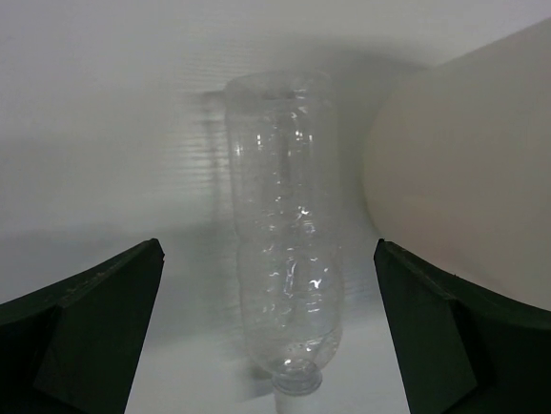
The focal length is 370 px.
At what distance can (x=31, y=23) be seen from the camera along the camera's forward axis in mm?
200

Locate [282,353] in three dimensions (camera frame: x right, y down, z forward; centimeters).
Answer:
(0.5, 9.8, 25.0)

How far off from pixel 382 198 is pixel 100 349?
0.662 feet

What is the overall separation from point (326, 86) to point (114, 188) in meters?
0.155

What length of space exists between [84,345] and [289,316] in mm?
176

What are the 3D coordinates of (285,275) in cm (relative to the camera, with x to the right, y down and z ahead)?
(0.7, 4.7, 25.7)

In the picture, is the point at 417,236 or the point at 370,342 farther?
the point at 370,342

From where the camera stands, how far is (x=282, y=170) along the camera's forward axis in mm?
254

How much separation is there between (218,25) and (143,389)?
9.21 inches

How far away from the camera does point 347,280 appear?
0.281 metres

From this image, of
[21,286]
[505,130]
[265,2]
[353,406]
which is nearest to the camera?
[505,130]

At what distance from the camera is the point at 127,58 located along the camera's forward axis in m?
0.217

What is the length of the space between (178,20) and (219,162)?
8.9cm

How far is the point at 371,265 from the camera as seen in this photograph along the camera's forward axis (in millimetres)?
287

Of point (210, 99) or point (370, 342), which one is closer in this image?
point (210, 99)

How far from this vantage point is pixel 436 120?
201mm

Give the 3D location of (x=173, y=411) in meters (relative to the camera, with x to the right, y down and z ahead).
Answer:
(-0.066, 0.133, 0.244)

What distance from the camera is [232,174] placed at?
244 mm

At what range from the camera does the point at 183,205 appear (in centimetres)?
23.5

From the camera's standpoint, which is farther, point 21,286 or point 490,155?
point 21,286

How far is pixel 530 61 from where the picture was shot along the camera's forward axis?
0.505 ft

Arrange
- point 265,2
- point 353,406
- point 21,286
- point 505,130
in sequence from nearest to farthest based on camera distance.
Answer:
point 505,130 → point 21,286 → point 265,2 → point 353,406

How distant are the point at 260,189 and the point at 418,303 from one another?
16.0cm
